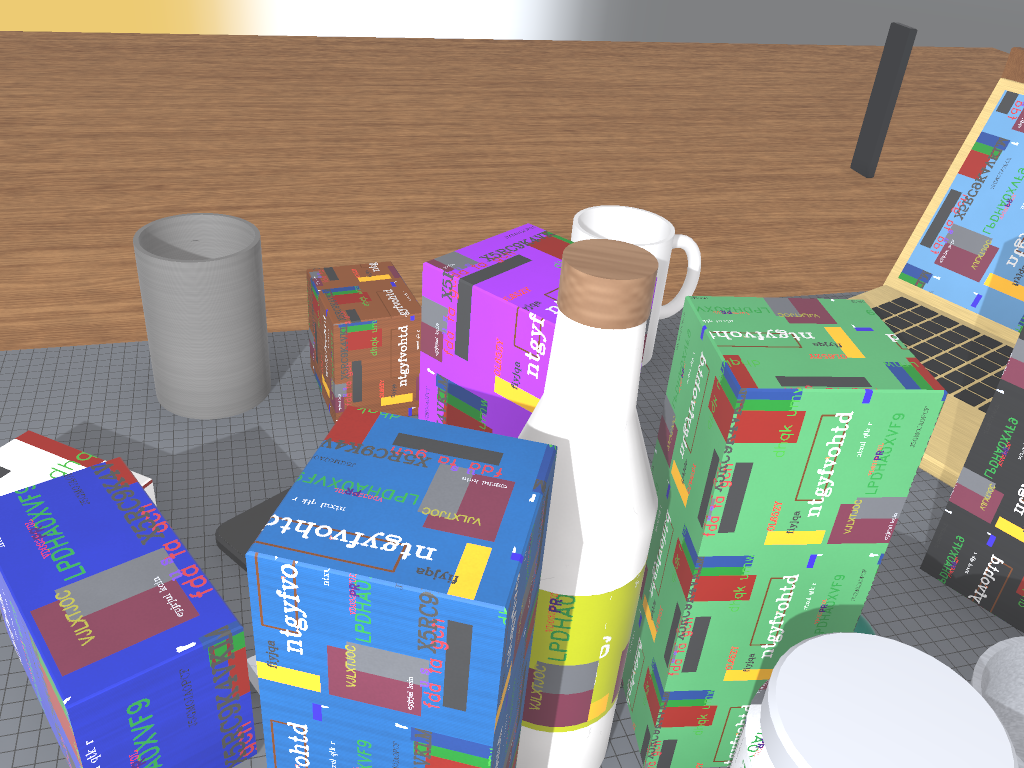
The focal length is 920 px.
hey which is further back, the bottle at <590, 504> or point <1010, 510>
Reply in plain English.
Point <1010, 510> is the farther one.
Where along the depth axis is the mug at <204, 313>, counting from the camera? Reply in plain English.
I'd estimate 55.1 cm.
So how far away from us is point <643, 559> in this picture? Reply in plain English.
Approximately 33.6 cm.
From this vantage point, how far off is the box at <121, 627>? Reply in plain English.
I'd say 34.5 cm.
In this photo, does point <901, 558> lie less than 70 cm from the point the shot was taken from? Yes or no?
Yes
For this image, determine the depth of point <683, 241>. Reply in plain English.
Depth: 67.9 cm.
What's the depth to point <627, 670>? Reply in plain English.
Point <627, 670> sits about 42.9 cm away.
